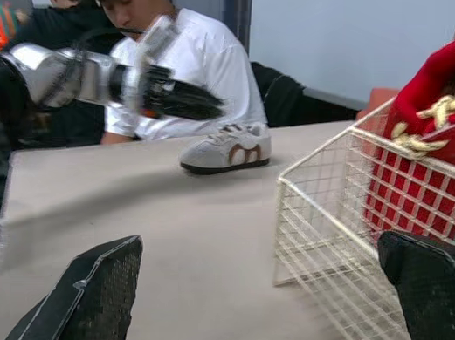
Input: How big is the white shoe along its longest side?
Output: 144 mm
Input: how wide is the white shoe, more than 91 mm? Reply YES or NO.
Output: NO
